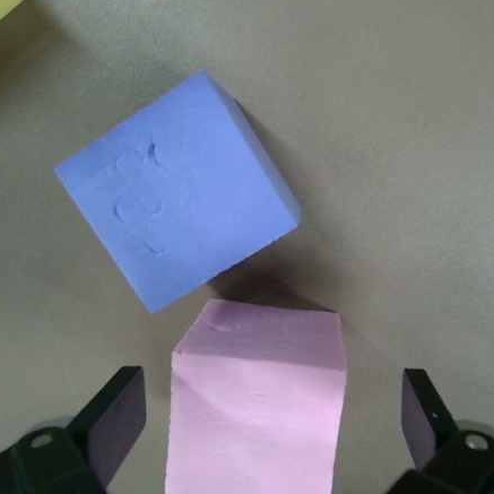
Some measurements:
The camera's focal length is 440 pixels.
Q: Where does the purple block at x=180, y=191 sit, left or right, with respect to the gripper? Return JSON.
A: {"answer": "left"}
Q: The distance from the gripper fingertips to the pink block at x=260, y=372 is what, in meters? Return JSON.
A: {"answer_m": 0.020}
